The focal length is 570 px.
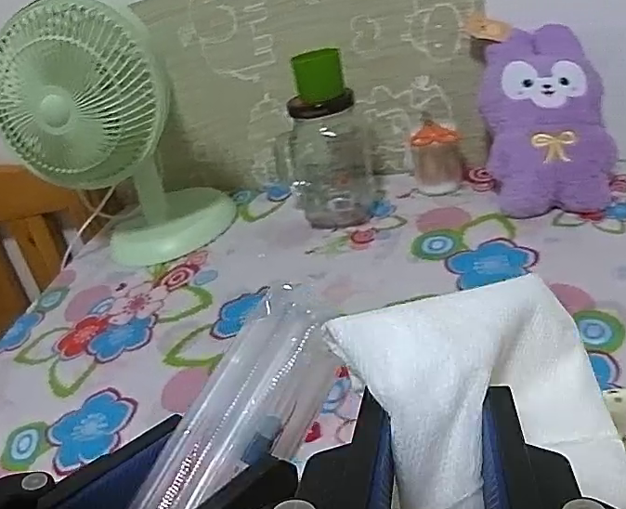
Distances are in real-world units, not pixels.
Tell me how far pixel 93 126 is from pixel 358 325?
50.9cm

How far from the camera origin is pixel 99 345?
1.771 ft

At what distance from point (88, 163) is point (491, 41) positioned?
18.36 inches

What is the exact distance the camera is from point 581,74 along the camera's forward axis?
54.7cm

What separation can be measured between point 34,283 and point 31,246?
10.7 centimetres

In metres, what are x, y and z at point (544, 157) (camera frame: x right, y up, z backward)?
(0.230, 0.099, -0.536)

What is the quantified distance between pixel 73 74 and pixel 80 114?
0.04 meters

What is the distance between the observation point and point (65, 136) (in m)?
0.55

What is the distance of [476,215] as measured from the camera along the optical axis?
59.1cm

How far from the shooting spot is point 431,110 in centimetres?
69.1

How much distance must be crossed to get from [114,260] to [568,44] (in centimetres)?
60.4

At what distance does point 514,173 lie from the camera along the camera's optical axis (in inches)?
21.97

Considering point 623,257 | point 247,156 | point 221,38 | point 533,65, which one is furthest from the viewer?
point 247,156

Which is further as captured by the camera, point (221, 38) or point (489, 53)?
point (221, 38)

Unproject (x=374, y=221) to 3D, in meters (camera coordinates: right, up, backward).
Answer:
(0.068, 0.036, -0.632)

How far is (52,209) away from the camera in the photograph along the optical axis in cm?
85.9

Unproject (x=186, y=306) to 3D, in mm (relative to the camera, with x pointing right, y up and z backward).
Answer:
(-129, -51, -570)

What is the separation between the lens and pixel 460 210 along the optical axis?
0.61 meters

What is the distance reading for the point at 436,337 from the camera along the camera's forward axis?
11.7 cm

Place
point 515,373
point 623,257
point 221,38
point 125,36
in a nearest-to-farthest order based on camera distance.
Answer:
point 515,373 < point 623,257 < point 125,36 < point 221,38

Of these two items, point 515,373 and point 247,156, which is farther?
point 247,156

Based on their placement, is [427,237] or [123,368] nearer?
[123,368]

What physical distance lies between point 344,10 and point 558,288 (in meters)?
0.42
